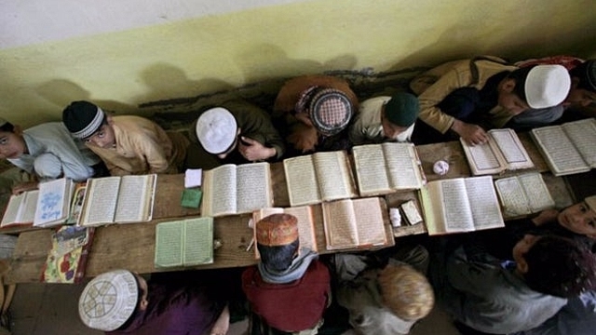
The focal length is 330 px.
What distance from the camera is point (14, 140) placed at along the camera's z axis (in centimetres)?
199

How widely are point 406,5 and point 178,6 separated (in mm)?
1254

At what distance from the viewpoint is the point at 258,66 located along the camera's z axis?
2.21m

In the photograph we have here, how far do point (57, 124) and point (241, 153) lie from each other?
1287mm

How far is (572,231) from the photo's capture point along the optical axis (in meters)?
1.71

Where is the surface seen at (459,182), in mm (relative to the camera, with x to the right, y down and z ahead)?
(868, 83, 1764)

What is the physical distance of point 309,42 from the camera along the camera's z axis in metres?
2.05

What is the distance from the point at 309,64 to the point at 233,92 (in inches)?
24.1

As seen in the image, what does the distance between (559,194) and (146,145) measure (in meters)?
2.38

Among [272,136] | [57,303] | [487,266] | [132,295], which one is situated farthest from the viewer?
[57,303]

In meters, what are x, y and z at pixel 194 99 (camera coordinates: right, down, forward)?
(-0.78, -0.52, 2.47)

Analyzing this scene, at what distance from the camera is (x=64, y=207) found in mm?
1824

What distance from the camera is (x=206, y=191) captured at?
1819 mm

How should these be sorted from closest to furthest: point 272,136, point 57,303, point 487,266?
point 487,266, point 272,136, point 57,303

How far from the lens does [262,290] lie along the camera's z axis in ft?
5.12

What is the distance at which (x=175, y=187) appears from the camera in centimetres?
187

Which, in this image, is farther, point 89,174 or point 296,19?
point 89,174

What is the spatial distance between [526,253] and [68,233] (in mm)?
2357

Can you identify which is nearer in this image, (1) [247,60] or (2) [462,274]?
(2) [462,274]

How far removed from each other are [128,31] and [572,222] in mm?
2524

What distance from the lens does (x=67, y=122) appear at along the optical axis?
5.69ft

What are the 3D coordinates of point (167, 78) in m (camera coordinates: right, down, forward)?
(-0.88, -0.60, 2.20)

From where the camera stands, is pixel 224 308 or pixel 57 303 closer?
pixel 224 308
